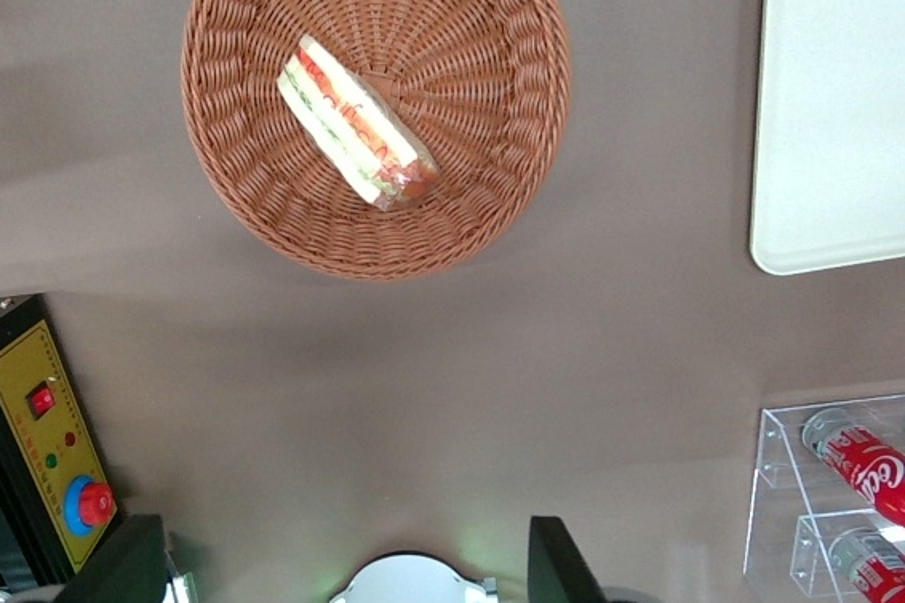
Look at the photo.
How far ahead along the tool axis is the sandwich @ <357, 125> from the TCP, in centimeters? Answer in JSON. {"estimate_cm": 29.8}
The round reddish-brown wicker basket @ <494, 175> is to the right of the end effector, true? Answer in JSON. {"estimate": true}
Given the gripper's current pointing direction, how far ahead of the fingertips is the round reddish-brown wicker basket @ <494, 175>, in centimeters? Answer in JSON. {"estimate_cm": 37.7}
